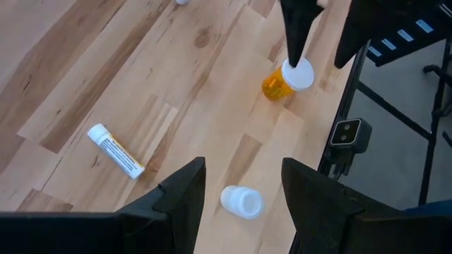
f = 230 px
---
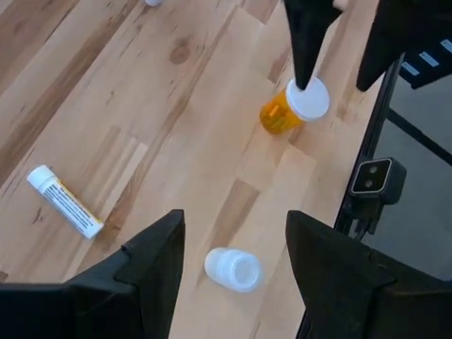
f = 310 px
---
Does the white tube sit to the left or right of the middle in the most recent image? left
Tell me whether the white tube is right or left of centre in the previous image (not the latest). left
